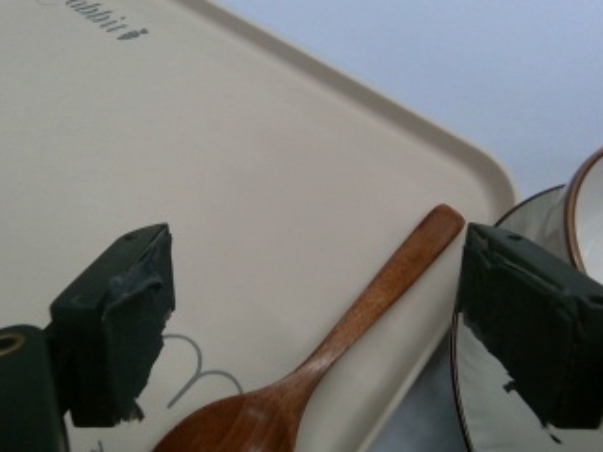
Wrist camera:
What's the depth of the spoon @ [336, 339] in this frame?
16.3 centimeters.
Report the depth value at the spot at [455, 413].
15.8 centimeters.
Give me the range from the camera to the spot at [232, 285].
17.7 centimeters.
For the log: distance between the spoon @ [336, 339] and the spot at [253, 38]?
19.6 centimeters.
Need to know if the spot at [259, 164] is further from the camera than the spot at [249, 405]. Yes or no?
Yes.
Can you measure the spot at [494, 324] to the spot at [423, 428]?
8.5 centimeters.
